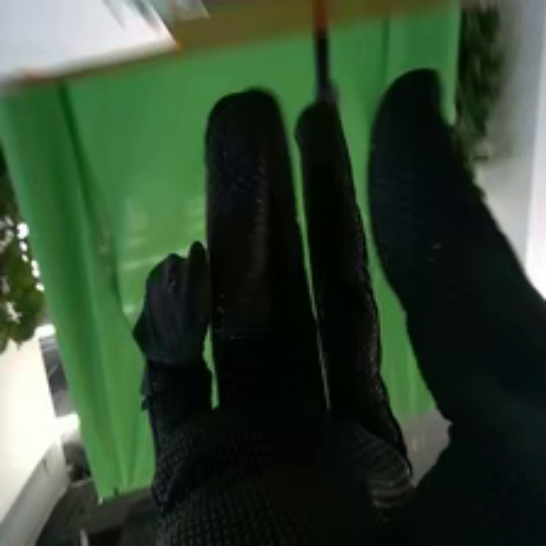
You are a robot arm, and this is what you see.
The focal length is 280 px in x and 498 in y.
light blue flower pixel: not in view
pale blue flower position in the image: pale blue flower not found
